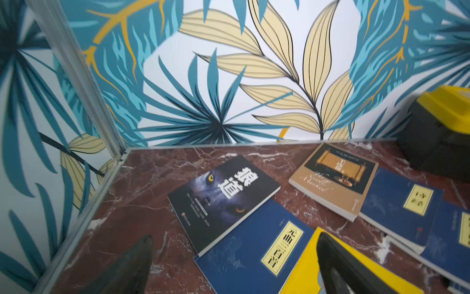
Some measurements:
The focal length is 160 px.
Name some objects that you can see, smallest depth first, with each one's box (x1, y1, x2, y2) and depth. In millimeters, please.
1. blue book: [195, 199, 314, 294]; 278 mm
2. black wolf book: [168, 155, 280, 257]; 333 mm
3. blue book: [359, 167, 444, 254]; 343 mm
4. brown book: [289, 143, 378, 221]; 395 mm

